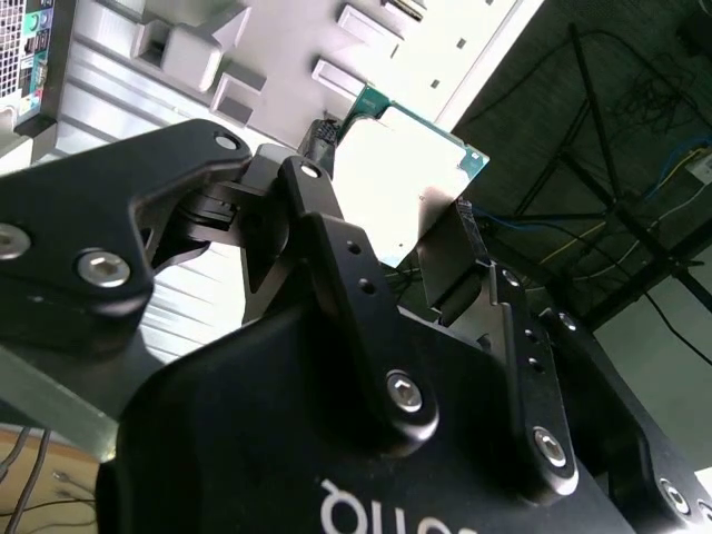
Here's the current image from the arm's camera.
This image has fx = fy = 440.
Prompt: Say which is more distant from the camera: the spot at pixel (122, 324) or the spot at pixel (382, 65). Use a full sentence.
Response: Checking the spot at pixel (122, 324) against the spot at pixel (382, 65), the farther from the camera turns out to be the spot at pixel (382, 65).

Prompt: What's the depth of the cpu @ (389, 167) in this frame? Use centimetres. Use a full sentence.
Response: Seen from the camera, the cpu @ (389, 167) lies at a depth of 14 centimeters.

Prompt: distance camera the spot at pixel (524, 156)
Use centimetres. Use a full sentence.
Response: The spot at pixel (524, 156) appears at a camera distance of 130 centimeters.

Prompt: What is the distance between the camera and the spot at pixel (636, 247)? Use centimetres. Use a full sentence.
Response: From the lens, the spot at pixel (636, 247) is about 153 centimeters away.

